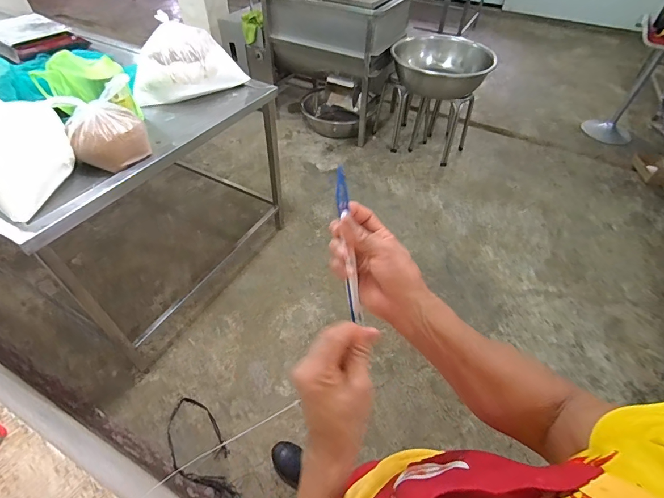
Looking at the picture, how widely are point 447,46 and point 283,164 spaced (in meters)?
1.35

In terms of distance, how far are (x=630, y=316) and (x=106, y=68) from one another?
250.0cm

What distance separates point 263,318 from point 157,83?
1041 millimetres

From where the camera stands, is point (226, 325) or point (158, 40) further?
point (226, 325)

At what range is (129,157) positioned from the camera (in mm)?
1056

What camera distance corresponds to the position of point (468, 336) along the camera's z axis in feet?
1.30

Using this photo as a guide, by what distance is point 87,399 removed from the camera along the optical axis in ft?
4.49

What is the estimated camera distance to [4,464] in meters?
0.59

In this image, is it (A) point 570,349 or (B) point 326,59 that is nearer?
(A) point 570,349

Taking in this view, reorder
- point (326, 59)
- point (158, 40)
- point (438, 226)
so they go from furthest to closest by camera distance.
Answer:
point (326, 59), point (438, 226), point (158, 40)

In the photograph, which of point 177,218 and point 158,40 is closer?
point 158,40

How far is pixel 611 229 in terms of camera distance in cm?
222.8

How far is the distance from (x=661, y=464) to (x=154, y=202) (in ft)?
7.87

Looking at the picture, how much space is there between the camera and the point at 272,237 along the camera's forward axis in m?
1.99

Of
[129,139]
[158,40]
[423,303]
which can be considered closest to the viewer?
[423,303]

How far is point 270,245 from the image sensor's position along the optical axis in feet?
6.39

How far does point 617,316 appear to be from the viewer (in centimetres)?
176.9

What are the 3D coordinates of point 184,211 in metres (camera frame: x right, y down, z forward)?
(-0.888, -0.223, 2.124)

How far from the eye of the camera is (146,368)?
4.832ft

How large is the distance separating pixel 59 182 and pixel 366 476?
1056 millimetres

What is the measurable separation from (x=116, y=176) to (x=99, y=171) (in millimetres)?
95

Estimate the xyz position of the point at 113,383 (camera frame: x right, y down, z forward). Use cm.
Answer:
(-87.2, 53.7, 140.9)

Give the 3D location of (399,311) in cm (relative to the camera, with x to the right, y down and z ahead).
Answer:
(7.4, 6.9, 39.1)
